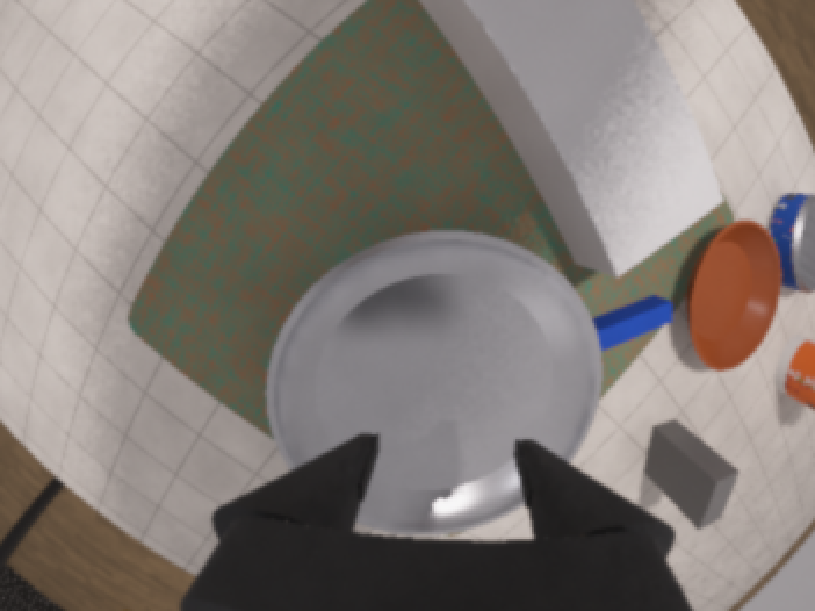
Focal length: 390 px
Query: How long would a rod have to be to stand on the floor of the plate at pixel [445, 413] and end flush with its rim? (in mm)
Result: 20
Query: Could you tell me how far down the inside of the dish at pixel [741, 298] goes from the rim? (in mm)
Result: 20
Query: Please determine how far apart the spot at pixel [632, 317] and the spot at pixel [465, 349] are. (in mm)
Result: 102
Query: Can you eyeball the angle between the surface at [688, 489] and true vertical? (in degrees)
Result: 0
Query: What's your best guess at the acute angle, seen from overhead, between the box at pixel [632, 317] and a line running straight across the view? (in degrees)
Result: 18
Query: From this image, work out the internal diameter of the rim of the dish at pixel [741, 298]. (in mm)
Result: 107
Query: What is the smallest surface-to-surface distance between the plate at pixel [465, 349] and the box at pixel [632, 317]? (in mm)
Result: 4
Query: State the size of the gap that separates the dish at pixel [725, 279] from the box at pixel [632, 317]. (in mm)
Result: 14
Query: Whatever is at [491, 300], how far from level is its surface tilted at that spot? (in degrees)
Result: 0
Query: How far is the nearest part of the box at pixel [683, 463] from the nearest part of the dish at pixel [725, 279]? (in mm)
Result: 52
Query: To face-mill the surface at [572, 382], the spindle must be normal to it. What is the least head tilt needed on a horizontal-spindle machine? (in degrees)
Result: 50
